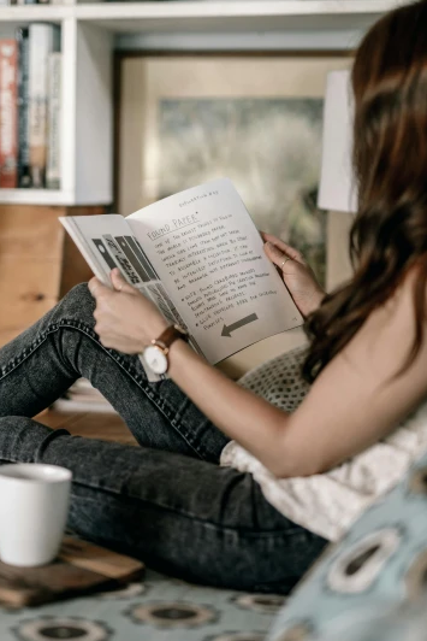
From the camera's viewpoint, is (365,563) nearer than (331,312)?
Yes

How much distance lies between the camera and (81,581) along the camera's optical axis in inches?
39.1

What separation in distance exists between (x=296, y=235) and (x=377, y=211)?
1062 mm

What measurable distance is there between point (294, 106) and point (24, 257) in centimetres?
60

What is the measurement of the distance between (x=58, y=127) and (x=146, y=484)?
100cm

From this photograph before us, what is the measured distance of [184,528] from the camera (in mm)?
1081

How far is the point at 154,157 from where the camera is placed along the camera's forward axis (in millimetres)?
2109

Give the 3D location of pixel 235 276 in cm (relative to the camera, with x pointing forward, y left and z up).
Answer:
(131, -3, 6)

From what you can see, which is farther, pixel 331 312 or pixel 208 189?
pixel 208 189

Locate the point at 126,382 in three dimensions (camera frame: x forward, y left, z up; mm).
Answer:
(1333, 110, -79)

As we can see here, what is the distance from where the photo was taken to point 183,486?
111 cm

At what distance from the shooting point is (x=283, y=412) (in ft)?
3.51

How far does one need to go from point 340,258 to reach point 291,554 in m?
1.08

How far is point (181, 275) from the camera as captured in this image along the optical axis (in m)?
1.27

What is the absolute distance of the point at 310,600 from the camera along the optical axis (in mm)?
775

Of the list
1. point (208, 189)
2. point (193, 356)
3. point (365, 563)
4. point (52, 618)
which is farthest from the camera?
point (208, 189)

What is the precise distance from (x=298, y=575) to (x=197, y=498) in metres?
0.13

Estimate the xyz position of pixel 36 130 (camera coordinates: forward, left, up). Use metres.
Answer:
(1.95, 0.33, 0.36)

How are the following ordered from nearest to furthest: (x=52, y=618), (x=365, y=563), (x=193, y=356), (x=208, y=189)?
(x=365, y=563) → (x=52, y=618) → (x=193, y=356) → (x=208, y=189)

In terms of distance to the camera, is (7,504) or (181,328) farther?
(181,328)

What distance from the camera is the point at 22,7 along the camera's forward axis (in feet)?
6.17

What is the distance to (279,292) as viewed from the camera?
135cm

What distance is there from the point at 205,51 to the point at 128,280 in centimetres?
100
